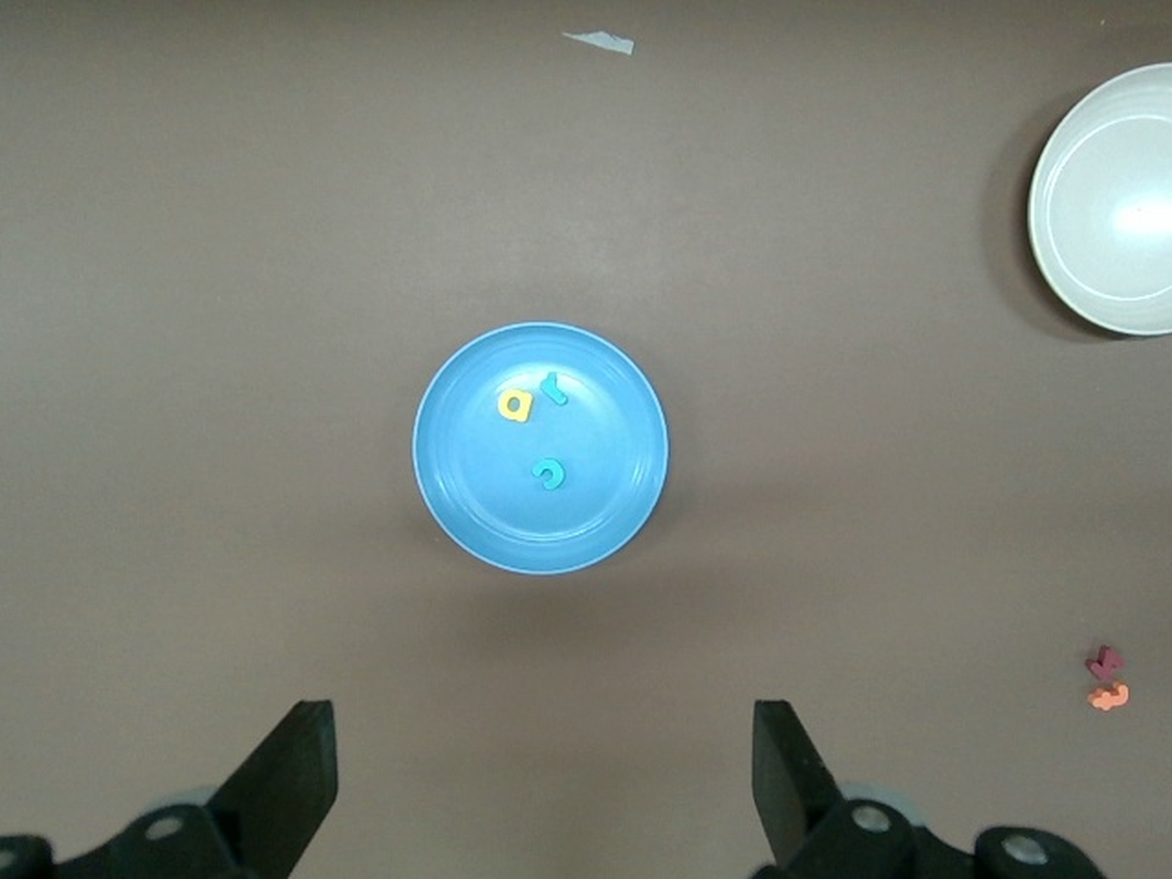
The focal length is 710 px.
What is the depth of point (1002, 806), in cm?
61.7
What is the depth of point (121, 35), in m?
0.53
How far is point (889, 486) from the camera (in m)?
0.58
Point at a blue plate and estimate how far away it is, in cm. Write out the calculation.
Location: (539, 449)
Endpoints: (414, 448), (667, 448)
Size in pixels = 667 - 414 = 253 px
Actual size ≈ 19.7 cm
Depth = focal length · actual size / size in pixels = 710 · 19.7 / 253 = 55.3 cm
